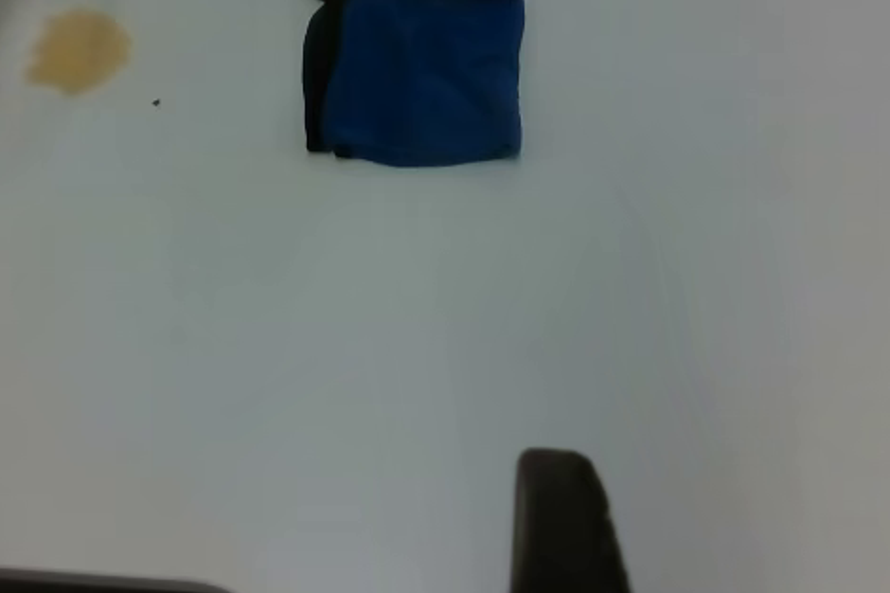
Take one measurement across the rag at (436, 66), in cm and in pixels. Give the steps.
Real span: about 10.8 cm
Endpoints: (304, 62), (518, 69)
Apparent span = sqrt((518 - 304)^2 + (69 - 62)^2) = 214 px
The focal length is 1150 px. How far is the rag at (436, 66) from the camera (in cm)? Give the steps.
Depth = focal length * real span / apparent span = 1150 * 10.8 / 214 = 58.0 cm
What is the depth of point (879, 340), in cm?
50.5
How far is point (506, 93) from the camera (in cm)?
56.6
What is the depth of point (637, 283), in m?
0.524
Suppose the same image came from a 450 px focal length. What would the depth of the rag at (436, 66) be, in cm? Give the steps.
Depth = focal length * real span / apparent span = 450 * 10.8 / 214 = 22.7 cm
